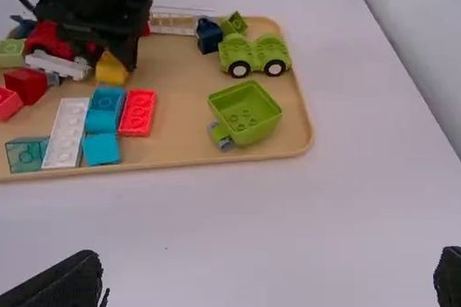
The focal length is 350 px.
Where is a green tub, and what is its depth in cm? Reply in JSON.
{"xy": [245, 112], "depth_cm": 41.0}
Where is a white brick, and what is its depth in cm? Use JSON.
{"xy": [66, 133], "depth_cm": 38.0}
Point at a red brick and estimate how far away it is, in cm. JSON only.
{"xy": [137, 112], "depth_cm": 41.0}
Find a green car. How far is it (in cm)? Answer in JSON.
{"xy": [254, 57], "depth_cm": 47.7}
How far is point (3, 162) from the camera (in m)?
0.363
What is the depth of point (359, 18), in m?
0.608
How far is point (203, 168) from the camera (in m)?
0.386
